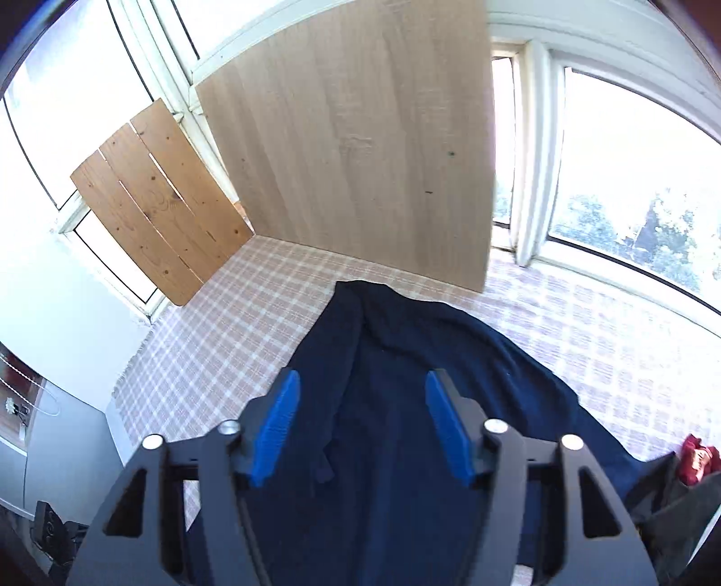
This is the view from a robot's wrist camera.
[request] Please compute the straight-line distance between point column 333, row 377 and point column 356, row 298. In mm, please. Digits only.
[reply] 133
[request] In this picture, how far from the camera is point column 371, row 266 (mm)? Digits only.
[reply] 481
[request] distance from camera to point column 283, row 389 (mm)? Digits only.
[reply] 95
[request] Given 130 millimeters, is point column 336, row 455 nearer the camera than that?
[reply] no
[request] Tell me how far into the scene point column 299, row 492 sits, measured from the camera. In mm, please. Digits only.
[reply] 266
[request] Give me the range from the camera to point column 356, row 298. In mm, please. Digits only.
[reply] 433
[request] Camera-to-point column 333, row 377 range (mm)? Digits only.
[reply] 354
